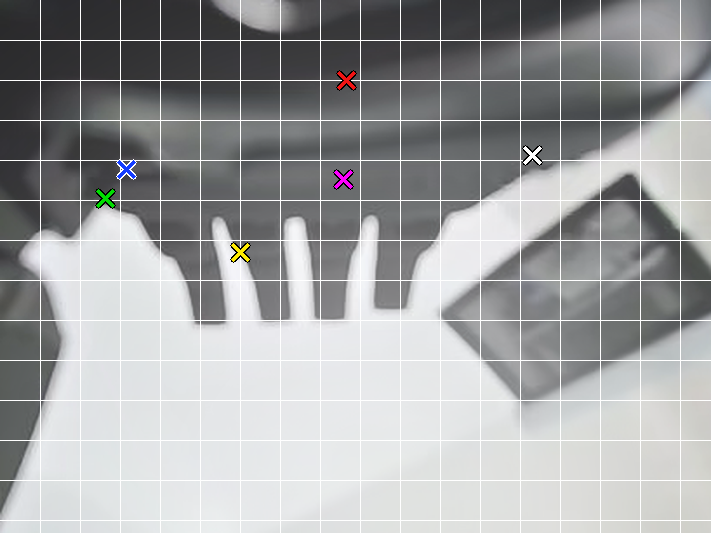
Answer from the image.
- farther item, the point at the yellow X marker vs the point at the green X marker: The point at the yellow X marker
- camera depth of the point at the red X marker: 5.3 cm
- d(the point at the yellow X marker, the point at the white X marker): 6.2 cm
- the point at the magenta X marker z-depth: 6.8 cm
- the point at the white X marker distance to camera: 6.4 cm
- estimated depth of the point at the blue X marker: 6.5 cm
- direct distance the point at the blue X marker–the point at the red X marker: 3.0 cm
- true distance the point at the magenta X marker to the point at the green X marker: 3.2 cm
